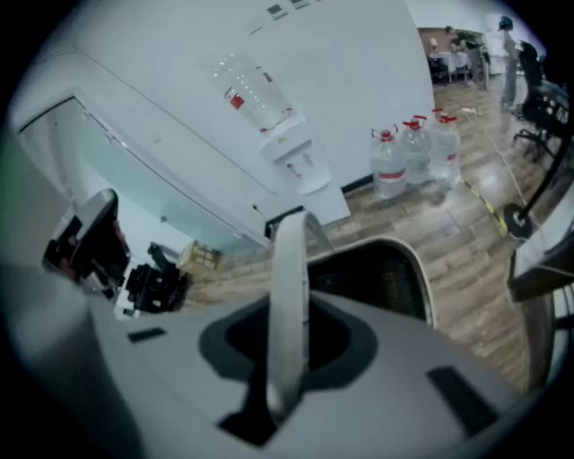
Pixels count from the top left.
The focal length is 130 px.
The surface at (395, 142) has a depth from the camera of 635 mm.
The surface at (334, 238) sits 1058 mm from the camera.
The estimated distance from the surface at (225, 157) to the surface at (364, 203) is 1199 mm.
